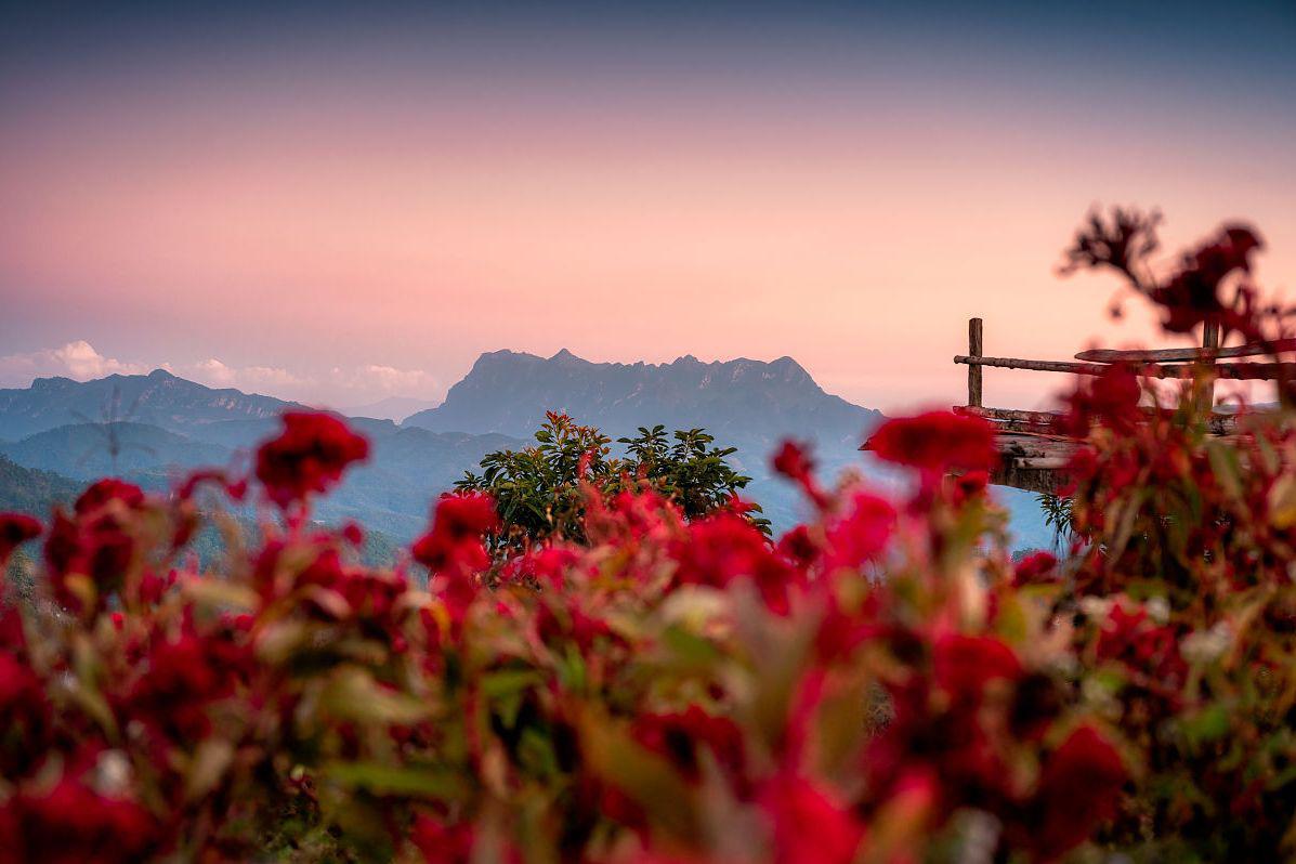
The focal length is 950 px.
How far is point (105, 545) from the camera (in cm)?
71.0
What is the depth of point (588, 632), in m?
0.721
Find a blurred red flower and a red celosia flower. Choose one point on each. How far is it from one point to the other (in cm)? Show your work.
Blurred red flower: at (936, 442), depth ≈ 66.5 cm
Red celosia flower: at (94, 541), depth ≈ 70.7 cm
Difference in the image plane ≈ 61.7 cm
Depth difference = 70.7 - 66.5 = 4.2 cm
Total distance = √(difference in the image plane² + depth difference²) = √(61.7² + 4.2²) = 61.8 cm
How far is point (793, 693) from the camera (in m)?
0.561
